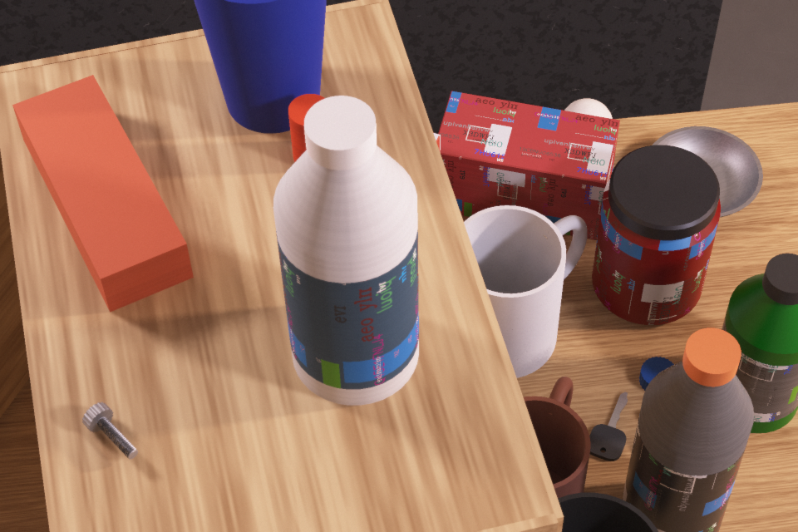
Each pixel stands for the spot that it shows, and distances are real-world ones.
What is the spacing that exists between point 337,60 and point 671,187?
0.260 m

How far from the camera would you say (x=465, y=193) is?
46.03 inches

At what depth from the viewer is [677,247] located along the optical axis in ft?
3.459

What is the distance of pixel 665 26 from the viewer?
163.6cm

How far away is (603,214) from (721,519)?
218mm

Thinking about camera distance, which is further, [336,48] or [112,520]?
[336,48]

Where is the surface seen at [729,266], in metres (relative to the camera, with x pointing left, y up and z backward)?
(-0.238, 0.000, -1.161)

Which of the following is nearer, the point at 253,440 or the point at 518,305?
the point at 253,440

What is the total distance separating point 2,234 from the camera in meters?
1.008

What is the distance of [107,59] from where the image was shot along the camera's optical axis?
933 millimetres

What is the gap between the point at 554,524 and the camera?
0.754 metres

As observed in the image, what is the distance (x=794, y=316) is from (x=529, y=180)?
0.756 feet

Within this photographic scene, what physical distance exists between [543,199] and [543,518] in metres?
0.433

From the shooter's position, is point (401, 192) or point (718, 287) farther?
point (718, 287)

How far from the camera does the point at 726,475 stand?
3.069 feet

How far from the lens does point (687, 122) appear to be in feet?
4.075

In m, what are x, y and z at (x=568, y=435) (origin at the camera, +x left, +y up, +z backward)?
(-0.106, -0.107, -1.012)

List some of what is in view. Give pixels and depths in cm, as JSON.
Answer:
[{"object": "box", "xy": [527, 158], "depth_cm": 113.6}, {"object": "key", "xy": [609, 435], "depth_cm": 107.7}]
